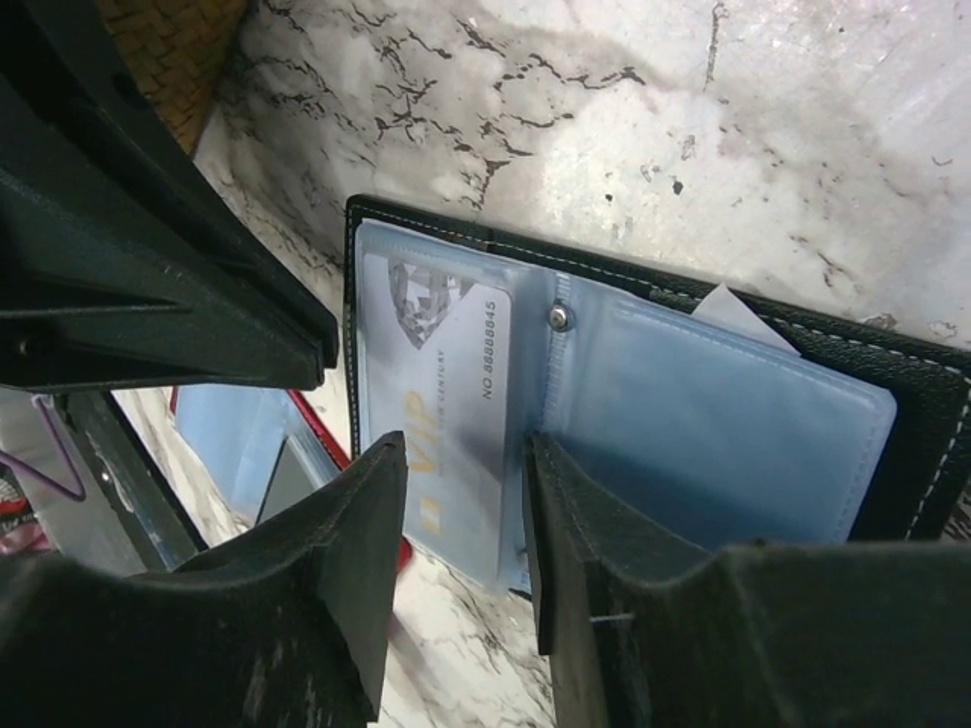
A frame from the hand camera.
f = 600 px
(1) Determine the left-right offset of the white credit card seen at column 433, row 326 from the fingertips. [m]
Solution: left by 0.009m
